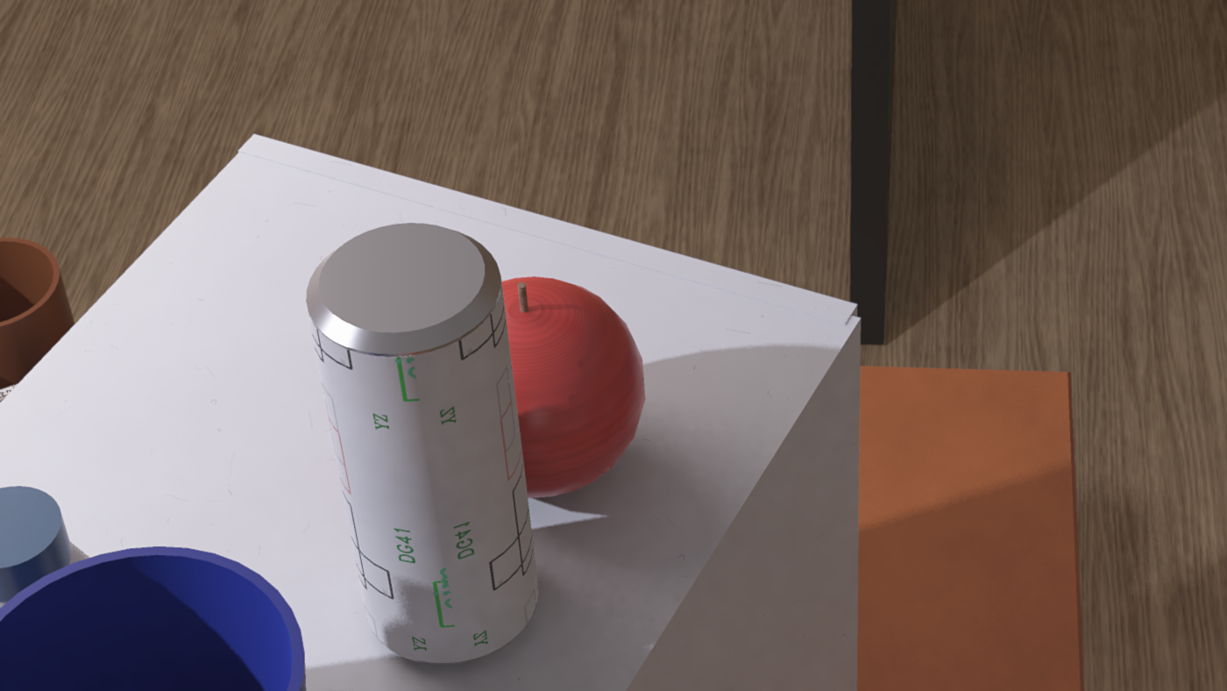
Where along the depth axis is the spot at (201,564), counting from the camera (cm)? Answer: That's 63.3 cm.
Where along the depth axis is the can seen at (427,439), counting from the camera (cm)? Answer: That's 67.4 cm.
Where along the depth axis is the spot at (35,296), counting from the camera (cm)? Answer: That's 131.6 cm.
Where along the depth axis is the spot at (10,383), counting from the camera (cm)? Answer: That's 126.9 cm.
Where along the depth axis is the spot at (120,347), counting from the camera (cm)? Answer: That's 85.7 cm.
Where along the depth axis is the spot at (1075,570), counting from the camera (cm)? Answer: That's 118.4 cm.
